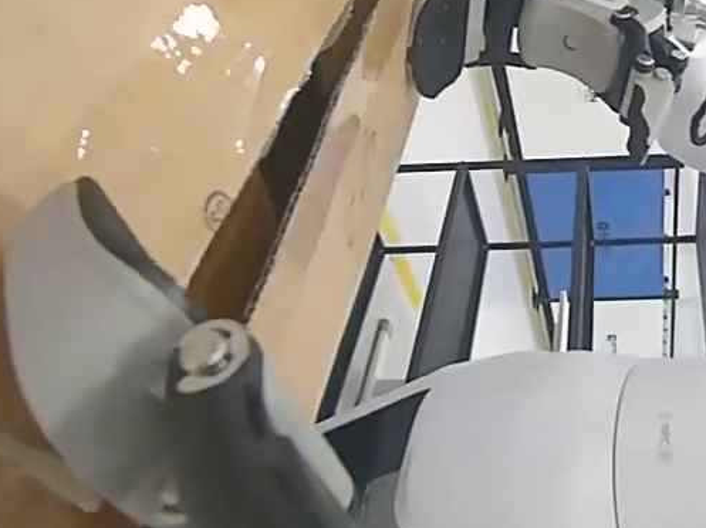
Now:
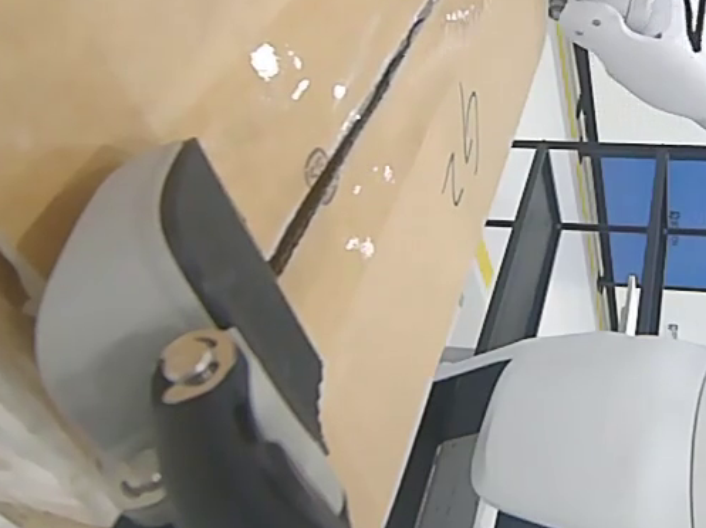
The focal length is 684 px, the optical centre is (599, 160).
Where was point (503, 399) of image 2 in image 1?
[423, 430]
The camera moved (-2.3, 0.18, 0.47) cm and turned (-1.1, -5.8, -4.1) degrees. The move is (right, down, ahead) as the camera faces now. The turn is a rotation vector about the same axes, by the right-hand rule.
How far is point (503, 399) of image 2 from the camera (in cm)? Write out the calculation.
Same point in image 1: (423, 430)
Lens distortion: small
Without the rotation = (423, 430) rotated by (1.1, 5.8, 4.1) degrees = (478, 399)
Shift in x = 478 - 503 = -25 px
Pixels from centre = 478 - 599 = -121 px
Depth = (focal length × move right - pixels from centre × move ahead) / shift = (684 × (-2.3) - (-121) × 0.47) / (-25) = (-1573.2 - (-56.87)) / (-25) = -1516.33 / (-25) = 60.7 cm
